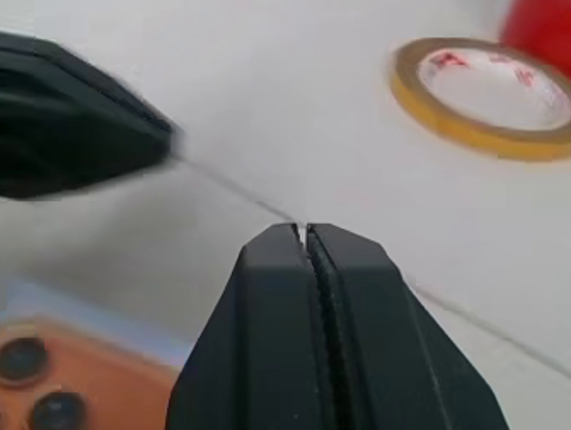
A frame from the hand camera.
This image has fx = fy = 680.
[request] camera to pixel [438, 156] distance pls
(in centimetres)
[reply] Its depth is about 31.9 cm.
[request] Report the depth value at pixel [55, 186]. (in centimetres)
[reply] Looks like 13.4 cm.
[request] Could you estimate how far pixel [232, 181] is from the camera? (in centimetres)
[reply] About 27.7 cm from the camera.
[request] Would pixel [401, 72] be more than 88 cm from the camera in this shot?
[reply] no
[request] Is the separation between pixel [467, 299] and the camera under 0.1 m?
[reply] no
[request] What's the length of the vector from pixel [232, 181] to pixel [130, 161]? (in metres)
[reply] Close to 0.143 m.
